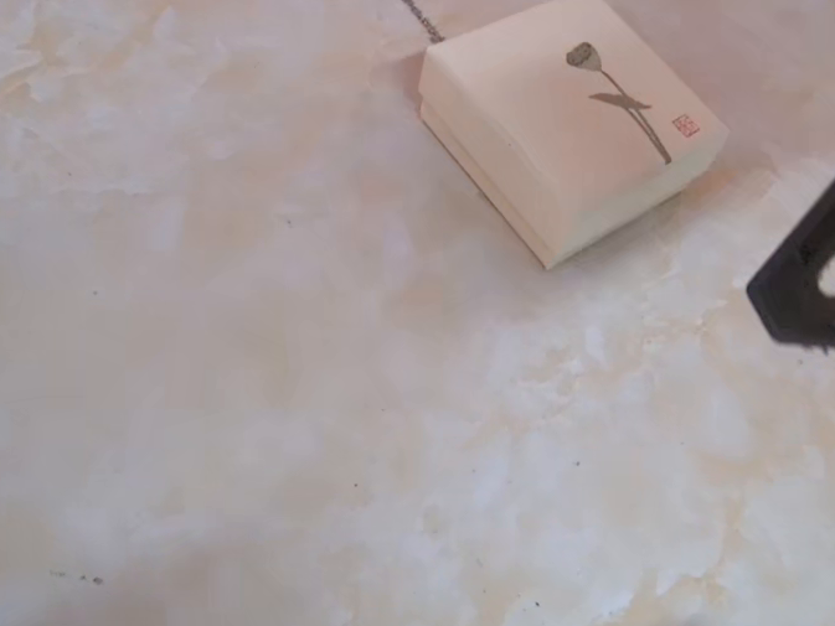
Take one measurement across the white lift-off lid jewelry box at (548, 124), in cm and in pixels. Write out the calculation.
True size ~ 9.2 cm
Opposite edges: (475, 186), (647, 43)
Size in pixels = sqrt((647 - 475)**2 + (186 - 43)**2) = 224 px
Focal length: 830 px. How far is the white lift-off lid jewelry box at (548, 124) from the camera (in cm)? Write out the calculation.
Distance from the camera = focal length * true size / size in pixels = 830 * 9.2 / 224 = 34.1 cm
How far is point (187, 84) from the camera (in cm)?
32.7
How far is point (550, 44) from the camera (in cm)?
33.1
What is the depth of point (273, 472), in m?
0.26
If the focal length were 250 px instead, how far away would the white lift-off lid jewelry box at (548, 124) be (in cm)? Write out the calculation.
Distance from the camera = focal length * true size / size in pixels = 250 * 9.2 / 224 = 10.3 cm
